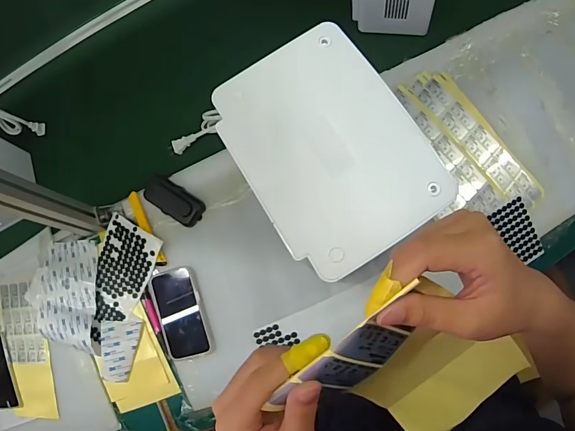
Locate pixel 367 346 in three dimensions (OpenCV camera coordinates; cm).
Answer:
(4.7, 7.4, 23.6)

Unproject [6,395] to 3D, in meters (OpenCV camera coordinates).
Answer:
(-0.526, 0.378, 0.675)

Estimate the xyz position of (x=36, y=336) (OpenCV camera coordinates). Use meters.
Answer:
(-0.454, 0.242, 0.694)

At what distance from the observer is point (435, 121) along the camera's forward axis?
693mm

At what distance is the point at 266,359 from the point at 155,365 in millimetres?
501

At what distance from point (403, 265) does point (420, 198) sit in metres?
0.140

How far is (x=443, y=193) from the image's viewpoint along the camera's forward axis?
338 mm

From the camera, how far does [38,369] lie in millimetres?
684

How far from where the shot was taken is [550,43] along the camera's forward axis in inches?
27.10

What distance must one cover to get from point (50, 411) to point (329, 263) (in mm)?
661

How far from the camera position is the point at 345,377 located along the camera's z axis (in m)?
0.248

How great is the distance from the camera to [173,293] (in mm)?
692

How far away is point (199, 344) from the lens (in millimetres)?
671

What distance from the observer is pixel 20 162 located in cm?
75.1

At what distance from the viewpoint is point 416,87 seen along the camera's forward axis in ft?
2.316

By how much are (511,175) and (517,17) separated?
0.315 metres

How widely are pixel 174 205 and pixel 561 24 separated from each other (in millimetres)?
837
